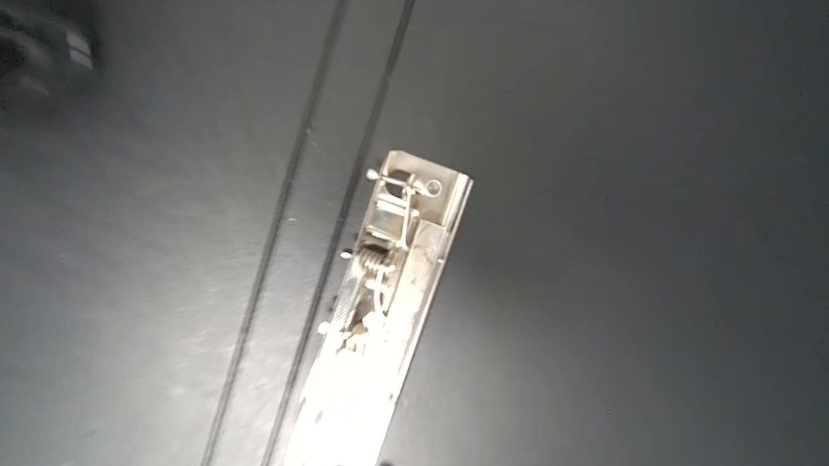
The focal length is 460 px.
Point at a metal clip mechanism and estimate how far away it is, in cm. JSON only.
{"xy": [370, 330], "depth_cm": 15.3}
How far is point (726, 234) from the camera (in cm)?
14.3
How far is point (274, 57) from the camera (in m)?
0.149
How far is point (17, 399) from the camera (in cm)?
17.0
